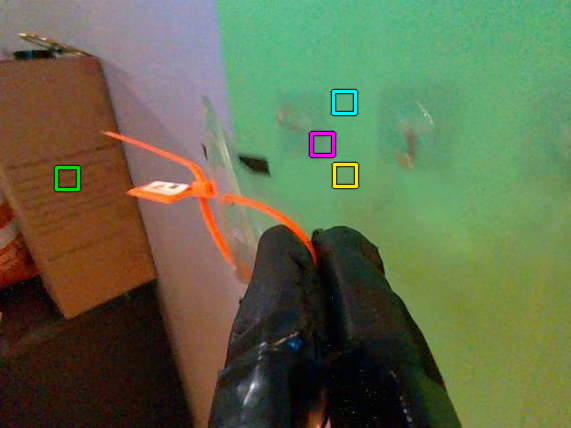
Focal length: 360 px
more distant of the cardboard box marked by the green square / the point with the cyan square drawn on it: The cardboard box marked by the green square
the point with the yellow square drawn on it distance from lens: 20.5 centimeters
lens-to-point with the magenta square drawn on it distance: 21.1 centimeters
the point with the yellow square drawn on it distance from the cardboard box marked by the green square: 42.0 centimeters
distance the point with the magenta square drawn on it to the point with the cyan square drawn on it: 3.0 centimeters
